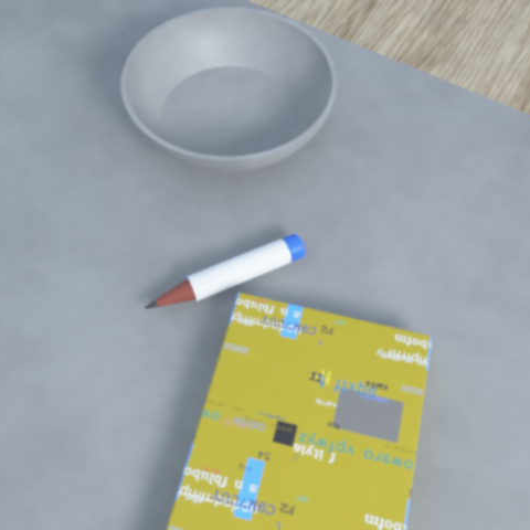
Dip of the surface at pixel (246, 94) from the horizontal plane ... 0°
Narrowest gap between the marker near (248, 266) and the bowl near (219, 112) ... 40mm
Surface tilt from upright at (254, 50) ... 38°
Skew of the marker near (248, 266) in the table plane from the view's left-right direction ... 27°
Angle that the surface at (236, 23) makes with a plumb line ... 22°
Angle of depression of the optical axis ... 58°
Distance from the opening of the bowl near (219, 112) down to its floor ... 29mm
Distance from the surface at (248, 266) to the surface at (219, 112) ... 112mm
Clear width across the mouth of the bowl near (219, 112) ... 114mm
